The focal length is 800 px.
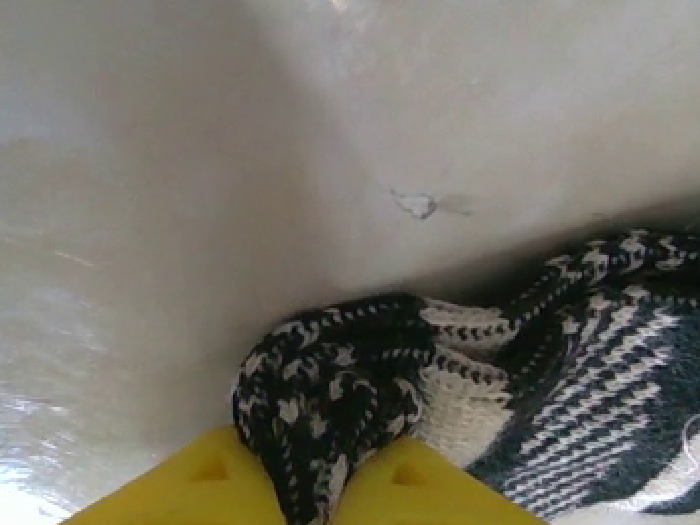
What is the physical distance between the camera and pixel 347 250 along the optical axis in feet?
0.28

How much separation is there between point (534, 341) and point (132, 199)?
57mm

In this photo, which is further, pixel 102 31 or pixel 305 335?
pixel 305 335

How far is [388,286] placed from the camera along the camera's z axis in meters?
0.10

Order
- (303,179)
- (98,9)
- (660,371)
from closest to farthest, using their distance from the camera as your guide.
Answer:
1. (98,9)
2. (303,179)
3. (660,371)

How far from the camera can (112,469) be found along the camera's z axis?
0.336 ft

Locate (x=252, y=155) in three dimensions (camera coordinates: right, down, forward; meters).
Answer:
(-0.009, -0.010, 0.070)

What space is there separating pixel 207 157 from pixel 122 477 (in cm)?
5.5

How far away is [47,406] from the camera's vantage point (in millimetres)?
87

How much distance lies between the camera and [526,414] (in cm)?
10.7

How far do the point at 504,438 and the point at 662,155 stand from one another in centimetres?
4.2

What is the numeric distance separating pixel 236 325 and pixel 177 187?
0.078 feet

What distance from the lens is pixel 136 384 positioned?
0.09 metres

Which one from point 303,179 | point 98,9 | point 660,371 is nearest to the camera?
point 98,9

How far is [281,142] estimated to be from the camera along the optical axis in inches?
2.77

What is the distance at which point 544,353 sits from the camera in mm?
102

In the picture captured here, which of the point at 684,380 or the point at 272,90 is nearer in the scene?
the point at 272,90

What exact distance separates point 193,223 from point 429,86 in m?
0.03

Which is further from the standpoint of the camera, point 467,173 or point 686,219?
point 686,219

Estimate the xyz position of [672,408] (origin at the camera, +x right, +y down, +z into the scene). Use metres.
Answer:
(0.044, 0.020, 0.114)

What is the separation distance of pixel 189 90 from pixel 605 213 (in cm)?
5.9

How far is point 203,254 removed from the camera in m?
0.08

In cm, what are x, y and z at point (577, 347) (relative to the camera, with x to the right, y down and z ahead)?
(2.8, 1.0, 10.2)
